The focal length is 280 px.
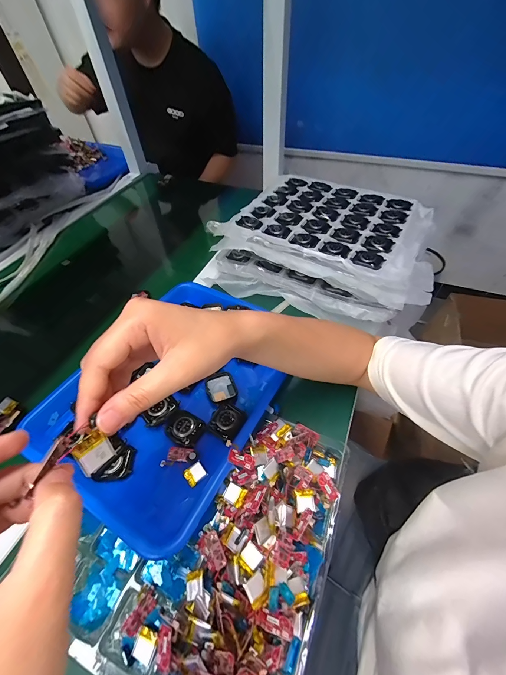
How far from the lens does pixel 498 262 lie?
1020 mm

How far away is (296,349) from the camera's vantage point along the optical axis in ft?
0.885

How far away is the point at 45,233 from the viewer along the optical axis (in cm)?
62.8

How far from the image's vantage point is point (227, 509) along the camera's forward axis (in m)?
0.287

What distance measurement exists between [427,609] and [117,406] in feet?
0.966

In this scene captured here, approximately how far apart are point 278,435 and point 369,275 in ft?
0.846

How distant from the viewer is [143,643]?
0.240m

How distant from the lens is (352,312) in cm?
42.6

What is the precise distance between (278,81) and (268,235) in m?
0.307

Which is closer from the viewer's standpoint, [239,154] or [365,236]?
[365,236]

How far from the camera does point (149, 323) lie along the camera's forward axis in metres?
0.177

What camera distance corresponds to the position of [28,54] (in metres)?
1.067

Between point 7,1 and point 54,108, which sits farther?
point 54,108

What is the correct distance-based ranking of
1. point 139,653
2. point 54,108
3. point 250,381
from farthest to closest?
point 54,108
point 250,381
point 139,653

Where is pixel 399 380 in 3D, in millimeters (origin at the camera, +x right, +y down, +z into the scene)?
(147, 43, 280)

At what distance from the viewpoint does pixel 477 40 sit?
23.0 cm

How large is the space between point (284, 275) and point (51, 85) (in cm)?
147.6

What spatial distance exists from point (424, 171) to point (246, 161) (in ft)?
1.912

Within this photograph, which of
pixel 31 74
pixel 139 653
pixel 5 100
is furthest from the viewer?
pixel 31 74

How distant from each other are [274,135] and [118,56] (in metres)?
0.589

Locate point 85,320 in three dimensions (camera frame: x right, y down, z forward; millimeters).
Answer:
(-513, -52, 858)

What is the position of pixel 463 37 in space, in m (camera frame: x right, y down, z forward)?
(0.181, -0.258, 0.240)
